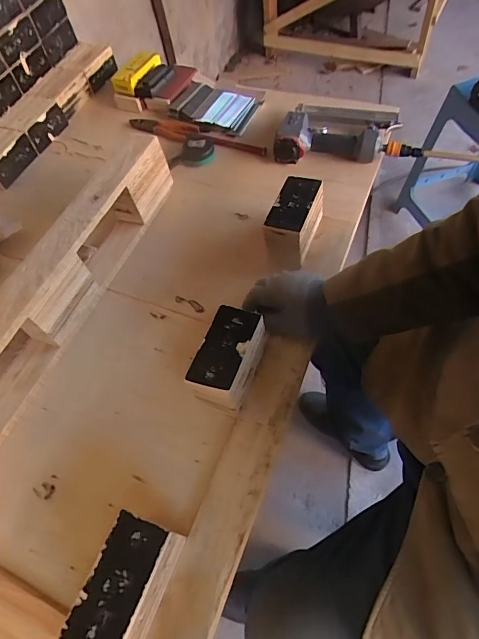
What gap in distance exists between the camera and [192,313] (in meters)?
0.659

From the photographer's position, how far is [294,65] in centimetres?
212.9

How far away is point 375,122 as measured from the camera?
2.760ft

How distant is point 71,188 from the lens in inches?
33.56

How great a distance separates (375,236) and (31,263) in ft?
4.178

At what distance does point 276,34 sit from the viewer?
7.013 ft

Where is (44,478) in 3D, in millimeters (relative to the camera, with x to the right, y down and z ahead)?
(-257, 210, 535)

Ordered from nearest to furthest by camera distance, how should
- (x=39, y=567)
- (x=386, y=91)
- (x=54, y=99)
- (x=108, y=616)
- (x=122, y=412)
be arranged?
(x=108, y=616), (x=39, y=567), (x=122, y=412), (x=54, y=99), (x=386, y=91)

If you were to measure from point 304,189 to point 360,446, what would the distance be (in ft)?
2.111

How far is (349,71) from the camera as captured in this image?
6.946ft

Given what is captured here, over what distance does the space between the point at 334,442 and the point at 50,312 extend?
818 mm

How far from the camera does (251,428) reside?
526 mm

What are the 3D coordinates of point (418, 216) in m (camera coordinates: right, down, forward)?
(0.675, -0.387, 1.528)

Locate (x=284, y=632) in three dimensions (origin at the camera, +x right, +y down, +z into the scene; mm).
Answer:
(54, 379, 492)

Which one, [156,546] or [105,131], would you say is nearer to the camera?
[156,546]

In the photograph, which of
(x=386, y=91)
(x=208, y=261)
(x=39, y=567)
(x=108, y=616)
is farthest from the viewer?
(x=386, y=91)

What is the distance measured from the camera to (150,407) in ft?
1.915

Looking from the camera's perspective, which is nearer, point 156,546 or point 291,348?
point 156,546

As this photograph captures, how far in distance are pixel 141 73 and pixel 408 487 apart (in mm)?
1007

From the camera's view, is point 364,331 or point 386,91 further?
point 386,91

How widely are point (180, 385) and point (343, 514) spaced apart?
669mm

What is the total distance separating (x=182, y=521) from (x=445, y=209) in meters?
1.576

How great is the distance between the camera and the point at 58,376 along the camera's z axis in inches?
23.94
